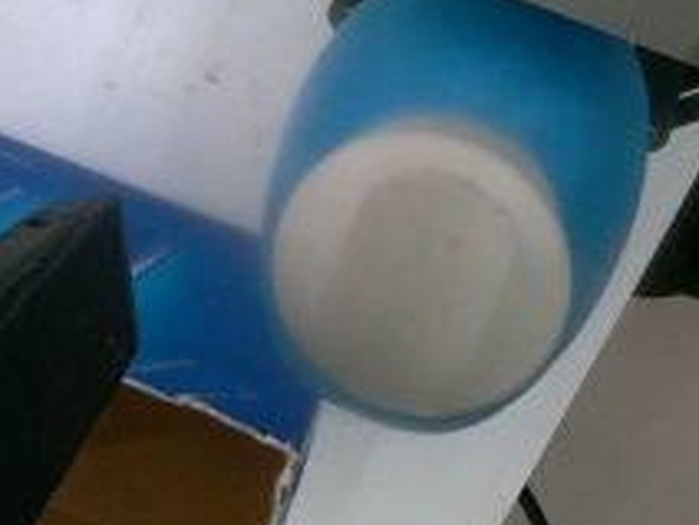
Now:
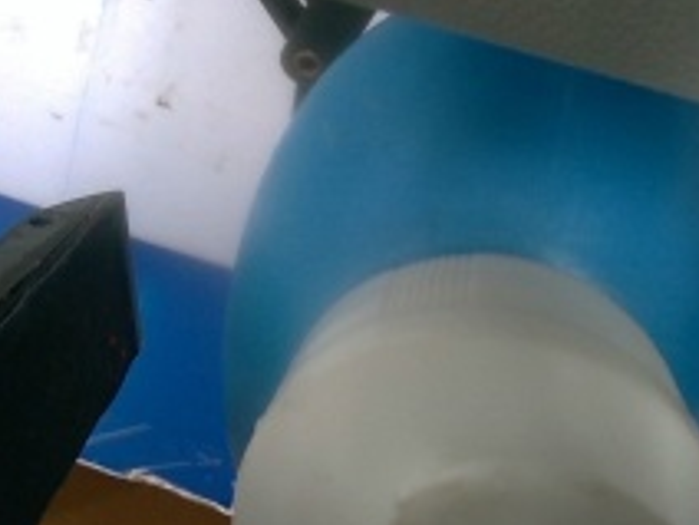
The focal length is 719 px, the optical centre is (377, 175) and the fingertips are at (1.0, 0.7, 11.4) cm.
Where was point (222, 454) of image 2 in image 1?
[259, 390]
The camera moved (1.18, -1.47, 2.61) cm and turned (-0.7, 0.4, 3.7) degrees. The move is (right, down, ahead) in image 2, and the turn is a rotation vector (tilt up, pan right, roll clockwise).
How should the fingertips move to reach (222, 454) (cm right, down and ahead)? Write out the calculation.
Match in image 1: (259, 390)
Lens distortion: small
Corrected for the turn = (259, 390) rotated by (0.7, -0.4, -3.7) degrees = (268, 388)
Shift in y = 388 − 454 = -66 px
Pixels from centre = 388 − 175 = 213 px
Depth = (focal length × move down − pixels from centre × move ahead) / shift = (719 × (-1.47) − 213 × 2.61) / (-66) = (-1056.93 − 555.93) / (-66) = -1612.86 / (-66) = 24.4 cm
Right of the camera = (x − centre x) × depth / focal length = (222 − 377) × 24.4 / 719 = -5.3 cm
Down from the camera = (y − centre y) × depth / focal length = (454 − 175) × 24.4 / 719 = 9.5 cm
Offset = (right, down, depth) − fingertips = (-5.3, 9.5, 24.4) − (1.0, 0.7, 11.4) = (-6.3, 8.8, 13.0) cm
Between the fingers? no
